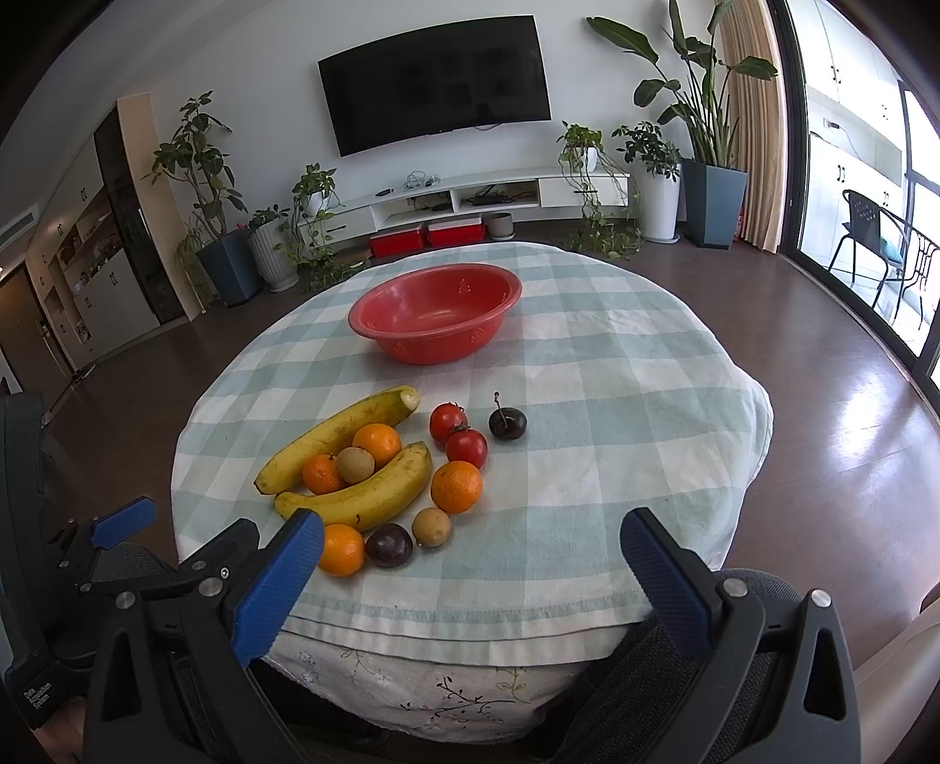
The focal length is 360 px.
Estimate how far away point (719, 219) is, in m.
1.55
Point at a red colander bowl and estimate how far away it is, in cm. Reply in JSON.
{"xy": [439, 314], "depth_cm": 45.6}
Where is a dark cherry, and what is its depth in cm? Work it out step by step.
Location: (507, 422)
Edges: (491, 414), (526, 422)
Apparent size = √((526 - 491)² + (422 - 414)²) = 36 px
Real size ≈ 2.8 cm
Distance from the camera = focal length × real size / apparent size = 360 × 2.8 / 36 = 28.0 cm
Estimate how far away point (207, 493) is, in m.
0.29
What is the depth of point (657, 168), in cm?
146.4
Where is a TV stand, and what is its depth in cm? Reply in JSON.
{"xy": [520, 197], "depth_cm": 189.3}
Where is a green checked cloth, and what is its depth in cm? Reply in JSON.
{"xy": [631, 396], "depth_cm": 29.5}
